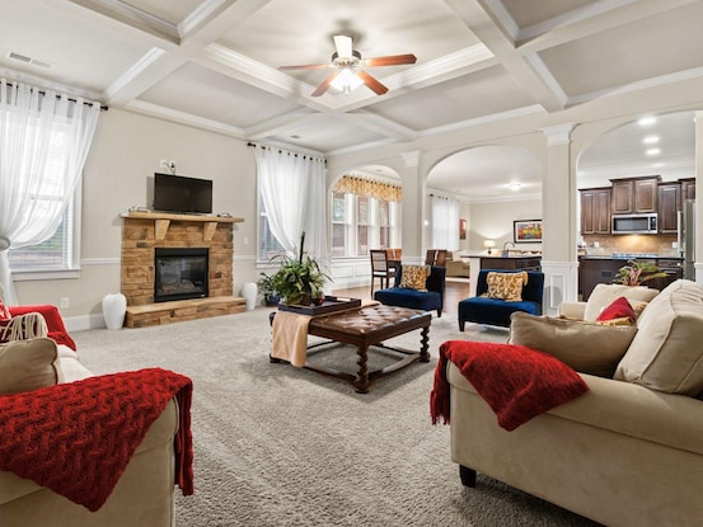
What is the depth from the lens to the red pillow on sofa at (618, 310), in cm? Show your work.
Edge pixels: (596, 318), (636, 318)
Physical size across the view ≈ 19.7 cm
Size in the image = 636 − 596 = 40 px
Focal length ≈ 400 px
Depth = focal length × physical size ÷ size in the image = 400 × 19.7 ÷ 40 = 197.0 cm
